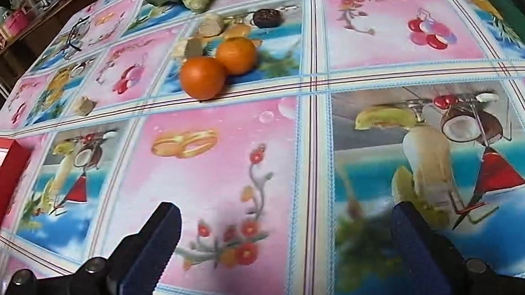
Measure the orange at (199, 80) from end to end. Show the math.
Real size ≈ 3.0 cm
Opposite edges: (190, 95), (214, 58)
Size in pixels = √((214 − 190)² + (95 − 58)²) = 44 px
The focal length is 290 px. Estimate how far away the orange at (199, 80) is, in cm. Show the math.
Distance = focal length × real size / size in pixels = 290 × 3.0 / 44 = 19.8 cm
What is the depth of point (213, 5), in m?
0.319
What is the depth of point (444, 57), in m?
0.180
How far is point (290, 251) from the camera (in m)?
0.126
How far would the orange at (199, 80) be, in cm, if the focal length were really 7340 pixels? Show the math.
Distance = focal length × real size / size in pixels = 7340 × 3.0 / 44 = 500.5 cm
